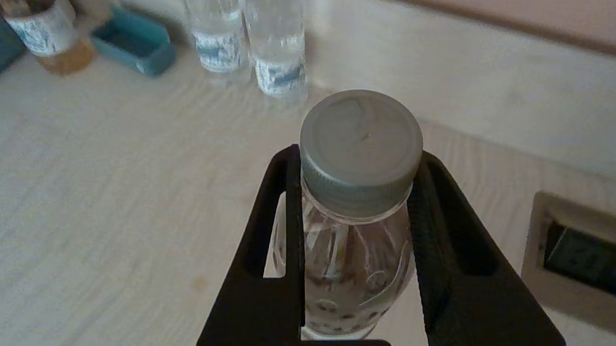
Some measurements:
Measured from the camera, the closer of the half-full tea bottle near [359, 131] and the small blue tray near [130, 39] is the half-full tea bottle.
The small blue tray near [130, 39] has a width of 7.2 cm.
